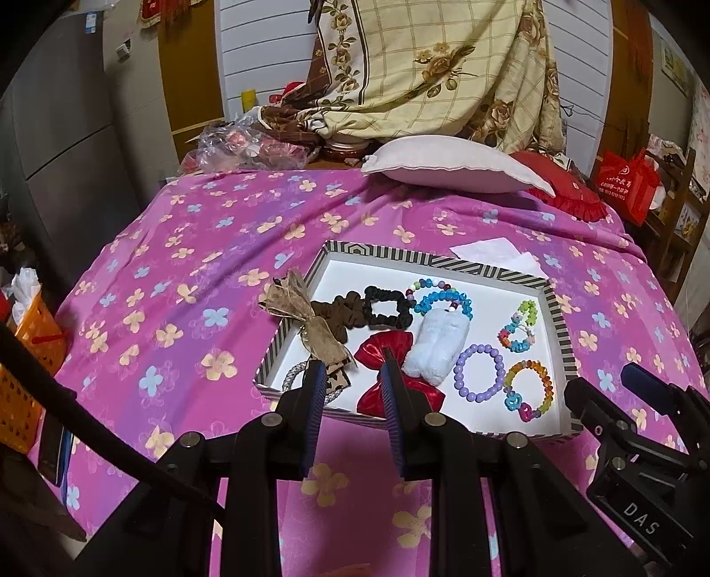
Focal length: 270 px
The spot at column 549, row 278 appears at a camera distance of 37.9 cm.
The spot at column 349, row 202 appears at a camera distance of 53.2 cm.
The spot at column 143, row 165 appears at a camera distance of 110.5 cm.
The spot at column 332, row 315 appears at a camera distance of 30.3 cm.
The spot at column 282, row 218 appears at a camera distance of 47.7 cm.
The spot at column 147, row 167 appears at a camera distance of 112.6 cm.
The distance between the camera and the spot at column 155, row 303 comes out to 32.9 cm.
